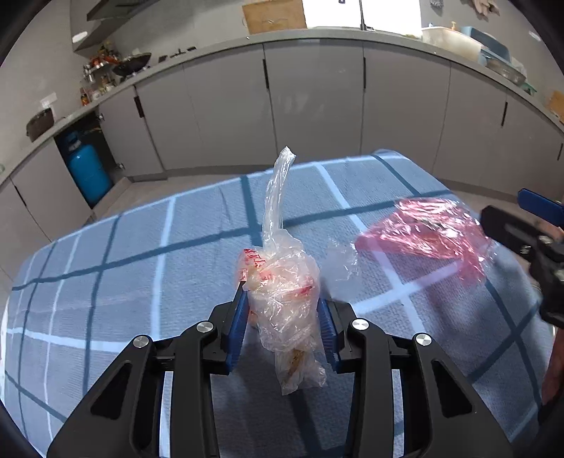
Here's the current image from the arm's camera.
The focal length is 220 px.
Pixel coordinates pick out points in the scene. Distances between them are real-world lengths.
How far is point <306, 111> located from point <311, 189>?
81 centimeters.
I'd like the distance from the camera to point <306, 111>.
89 centimeters.
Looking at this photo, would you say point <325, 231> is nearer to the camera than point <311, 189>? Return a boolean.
True
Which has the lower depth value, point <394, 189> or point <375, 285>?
Point <375, 285>.
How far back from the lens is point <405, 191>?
25 centimeters.
